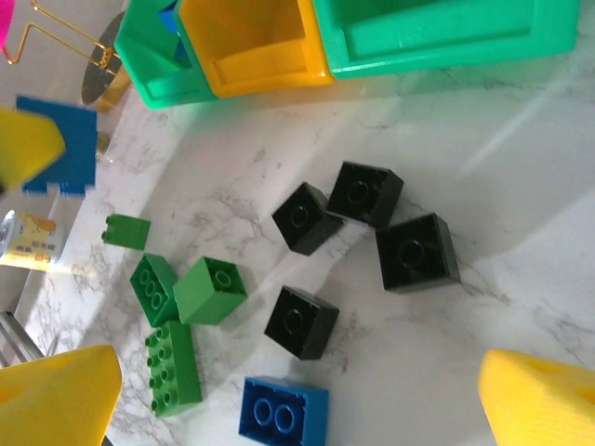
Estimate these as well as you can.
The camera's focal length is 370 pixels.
Best lateral move for the gripper to line up with the orange container at (275, 60): left.
Vertical direction in the photo, the blue lego at (284, 413) to the orange container at (275, 60): up.
